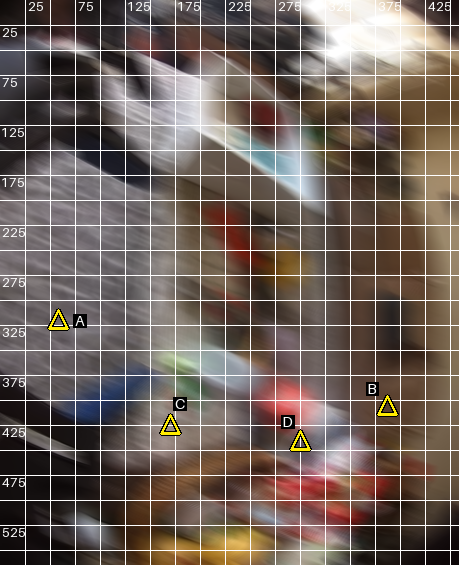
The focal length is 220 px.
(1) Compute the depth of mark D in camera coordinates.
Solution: About 311 mm.
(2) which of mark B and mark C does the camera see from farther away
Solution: Mark B.
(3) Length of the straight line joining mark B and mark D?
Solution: About 1276 mm.
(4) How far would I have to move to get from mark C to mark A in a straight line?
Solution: About 205 mm.
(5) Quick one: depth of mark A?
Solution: About 187 mm.
